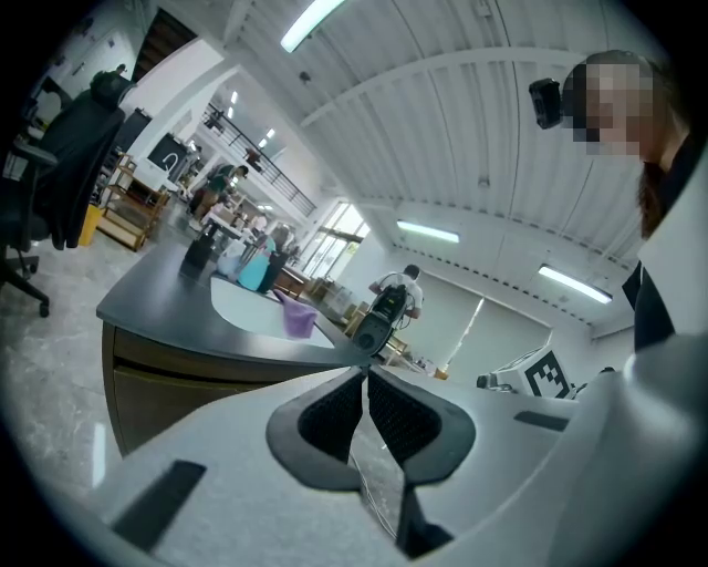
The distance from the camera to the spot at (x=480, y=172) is 4.9 feet.
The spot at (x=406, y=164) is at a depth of 6.9 feet.
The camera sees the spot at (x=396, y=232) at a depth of 13.7 feet.
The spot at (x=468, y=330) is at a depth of 11.0 feet.
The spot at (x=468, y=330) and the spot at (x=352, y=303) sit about 9.9 feet from each other.
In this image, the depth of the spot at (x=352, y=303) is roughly 15.3 feet.
